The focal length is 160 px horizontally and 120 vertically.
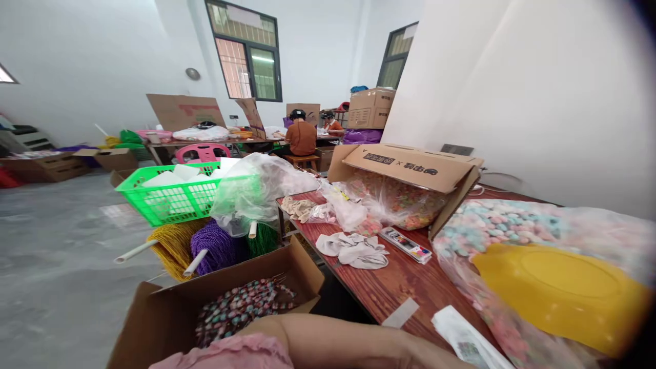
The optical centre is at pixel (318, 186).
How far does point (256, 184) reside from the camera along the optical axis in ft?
2.931

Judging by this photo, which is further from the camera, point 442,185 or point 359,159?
point 359,159

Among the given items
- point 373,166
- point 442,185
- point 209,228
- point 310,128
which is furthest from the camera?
point 310,128

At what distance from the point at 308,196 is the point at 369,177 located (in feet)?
1.044

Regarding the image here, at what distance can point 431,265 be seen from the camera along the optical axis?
1.496ft

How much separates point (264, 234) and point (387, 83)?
478.0cm

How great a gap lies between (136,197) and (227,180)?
1.235 ft

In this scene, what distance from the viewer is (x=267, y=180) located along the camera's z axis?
3.076 ft

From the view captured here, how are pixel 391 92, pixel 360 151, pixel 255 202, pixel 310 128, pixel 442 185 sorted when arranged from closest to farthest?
pixel 442 185, pixel 360 151, pixel 255 202, pixel 391 92, pixel 310 128

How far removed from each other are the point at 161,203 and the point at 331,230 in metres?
0.845

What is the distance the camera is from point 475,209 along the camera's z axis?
0.541 m

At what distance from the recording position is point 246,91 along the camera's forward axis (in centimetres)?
342.1

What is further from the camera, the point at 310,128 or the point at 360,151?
the point at 310,128

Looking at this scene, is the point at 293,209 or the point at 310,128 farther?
the point at 310,128

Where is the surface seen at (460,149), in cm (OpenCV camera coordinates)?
(96.5, -33.4, 109.2)

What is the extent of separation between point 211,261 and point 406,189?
1017 millimetres

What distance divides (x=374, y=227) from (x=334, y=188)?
0.222m

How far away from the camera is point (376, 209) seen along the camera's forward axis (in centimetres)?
59.0

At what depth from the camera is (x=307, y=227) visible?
0.582 m

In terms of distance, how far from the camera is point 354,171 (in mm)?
817

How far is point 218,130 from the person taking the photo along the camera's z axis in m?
2.019

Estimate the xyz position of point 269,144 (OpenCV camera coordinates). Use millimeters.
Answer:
(-927, -1045, 3050)

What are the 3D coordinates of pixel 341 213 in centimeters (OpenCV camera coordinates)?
(7.3, 11.4, 51.7)
